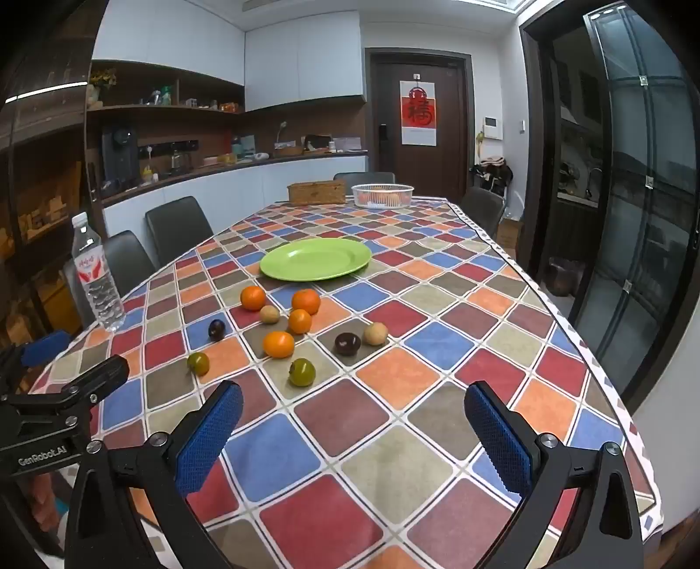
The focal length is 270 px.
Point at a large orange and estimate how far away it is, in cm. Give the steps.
Location: (305, 299)
Edge pixels: (293, 295), (319, 305)
Span in the image = √((319 − 293)² + (305 − 295)²) = 28 px
Real span ≈ 3.9 cm
Depth = focal length × real span ÷ span in the image = 270 × 3.9 ÷ 28 = 37.6 cm
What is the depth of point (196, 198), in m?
1.264
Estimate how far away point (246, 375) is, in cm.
27.1
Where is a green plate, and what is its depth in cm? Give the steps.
Location: (307, 259)
Edge pixels: (259, 266), (370, 252)
Span in the image = √((370 − 259)² + (266 − 252)²) = 112 px
Real span ≈ 21.6 cm
Depth = focal length × real span ÷ span in the image = 270 × 21.6 ÷ 112 = 52.1 cm
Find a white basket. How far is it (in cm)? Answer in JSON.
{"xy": [372, 196], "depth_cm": 96.3}
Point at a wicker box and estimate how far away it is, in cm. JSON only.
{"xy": [305, 192], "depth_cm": 110.4}
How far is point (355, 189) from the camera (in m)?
0.997
